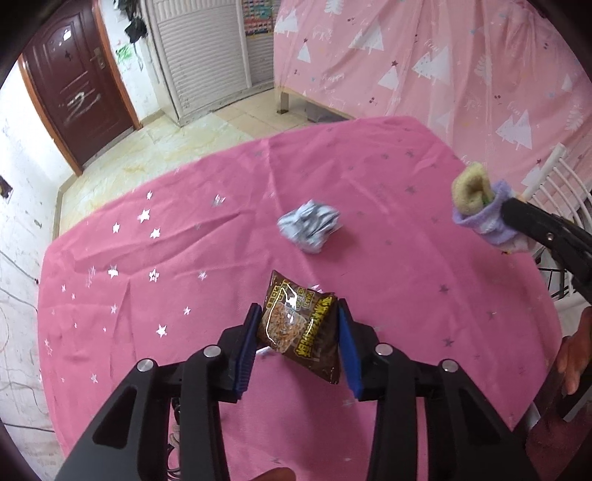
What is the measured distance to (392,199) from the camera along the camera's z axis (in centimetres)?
19.0

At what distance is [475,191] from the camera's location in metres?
0.102

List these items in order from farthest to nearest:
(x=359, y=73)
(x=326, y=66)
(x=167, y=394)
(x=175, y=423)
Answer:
1. (x=326, y=66)
2. (x=359, y=73)
3. (x=175, y=423)
4. (x=167, y=394)

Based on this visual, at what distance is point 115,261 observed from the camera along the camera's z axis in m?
0.161

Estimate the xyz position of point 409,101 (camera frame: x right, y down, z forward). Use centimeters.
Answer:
(56.7, -76.1, 86.2)

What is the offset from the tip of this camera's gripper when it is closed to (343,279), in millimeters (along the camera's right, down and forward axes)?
(32, -16, 25)

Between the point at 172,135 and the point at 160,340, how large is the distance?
2033 mm

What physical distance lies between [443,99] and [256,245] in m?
1.147

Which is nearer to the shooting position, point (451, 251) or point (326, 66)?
point (451, 251)

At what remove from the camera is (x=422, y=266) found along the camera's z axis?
0.159 metres

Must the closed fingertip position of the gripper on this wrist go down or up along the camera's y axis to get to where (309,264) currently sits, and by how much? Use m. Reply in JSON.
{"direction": "up", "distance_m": 0.026}

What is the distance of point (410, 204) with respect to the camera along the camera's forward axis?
0.189 metres

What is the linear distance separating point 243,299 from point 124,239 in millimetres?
138

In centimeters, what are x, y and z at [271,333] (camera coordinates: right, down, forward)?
(-1.2, 3.8, 10.2)

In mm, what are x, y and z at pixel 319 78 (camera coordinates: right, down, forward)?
(134, -1082, 1117)

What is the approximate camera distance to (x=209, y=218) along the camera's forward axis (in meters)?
0.180

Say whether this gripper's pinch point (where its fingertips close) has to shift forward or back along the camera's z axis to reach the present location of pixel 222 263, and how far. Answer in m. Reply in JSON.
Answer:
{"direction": "forward", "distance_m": 0.030}

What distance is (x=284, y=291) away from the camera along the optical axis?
115 millimetres

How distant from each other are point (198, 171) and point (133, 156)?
6.506ft

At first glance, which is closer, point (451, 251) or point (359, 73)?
point (451, 251)

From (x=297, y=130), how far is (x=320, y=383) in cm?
25.1

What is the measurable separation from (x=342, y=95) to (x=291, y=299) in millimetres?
1399

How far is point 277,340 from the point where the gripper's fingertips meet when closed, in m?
0.033

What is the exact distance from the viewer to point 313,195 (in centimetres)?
19.1

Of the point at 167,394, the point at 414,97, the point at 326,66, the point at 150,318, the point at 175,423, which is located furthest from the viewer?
the point at 326,66

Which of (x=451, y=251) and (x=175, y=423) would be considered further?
(x=451, y=251)

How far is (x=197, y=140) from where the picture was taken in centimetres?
148.0
